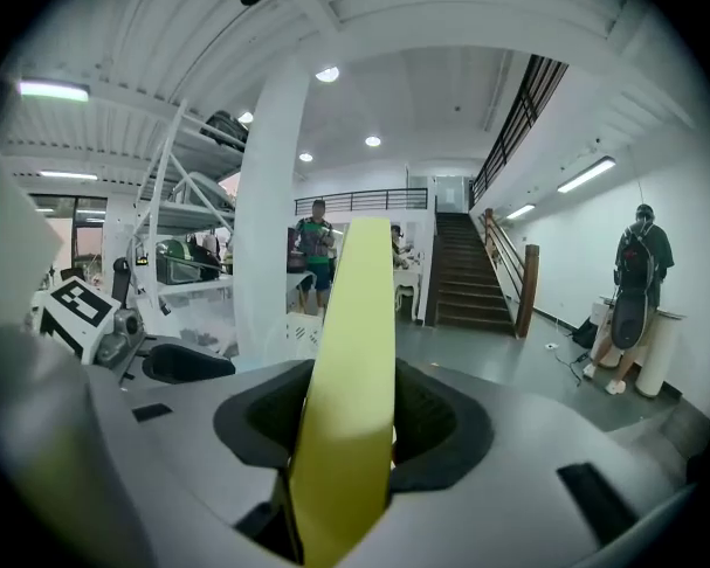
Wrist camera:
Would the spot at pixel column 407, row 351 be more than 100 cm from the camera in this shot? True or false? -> True.
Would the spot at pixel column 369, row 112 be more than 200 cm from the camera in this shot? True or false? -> True.
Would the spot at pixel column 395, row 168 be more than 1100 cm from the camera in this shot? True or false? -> False.
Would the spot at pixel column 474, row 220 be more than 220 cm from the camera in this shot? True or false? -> True.
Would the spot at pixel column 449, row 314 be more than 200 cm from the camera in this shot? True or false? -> True.
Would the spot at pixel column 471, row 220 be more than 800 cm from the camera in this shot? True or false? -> False.
